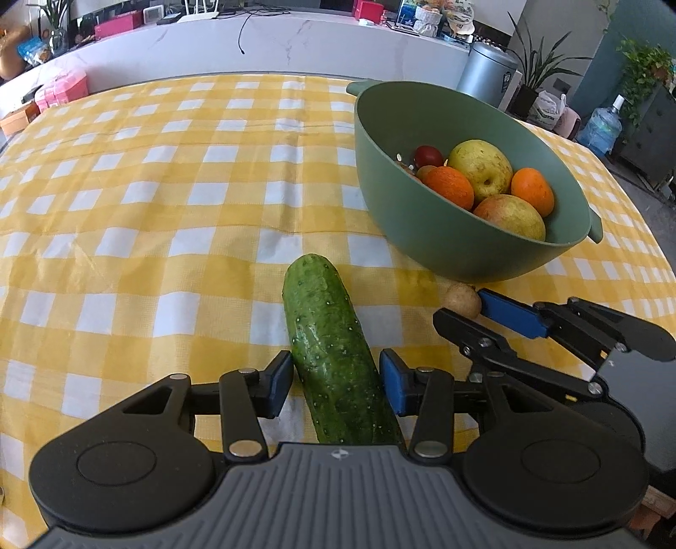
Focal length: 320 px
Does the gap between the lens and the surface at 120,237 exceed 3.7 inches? Yep
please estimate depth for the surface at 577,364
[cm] Approximately 19.3 centimeters.
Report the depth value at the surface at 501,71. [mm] 1085 millimeters.
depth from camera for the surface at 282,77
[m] 0.363 meters, roughly.
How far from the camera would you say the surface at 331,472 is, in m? Around 0.054 meters.
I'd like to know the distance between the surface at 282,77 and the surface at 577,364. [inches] About 18.6 inches, straight-line.
